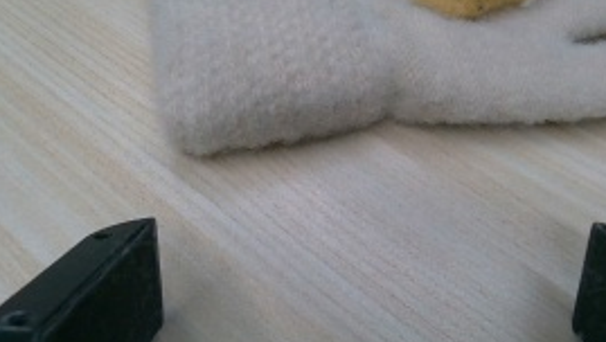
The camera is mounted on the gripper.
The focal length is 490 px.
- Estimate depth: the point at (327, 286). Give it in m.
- 0.104m.
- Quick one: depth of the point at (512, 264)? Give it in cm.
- 10.5cm.
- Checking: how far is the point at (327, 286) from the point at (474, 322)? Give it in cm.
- 3.1cm.
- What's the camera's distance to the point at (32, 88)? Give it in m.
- 0.137m.
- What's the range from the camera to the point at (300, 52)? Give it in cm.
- 11.5cm.
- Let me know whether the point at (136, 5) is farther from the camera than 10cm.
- Yes.
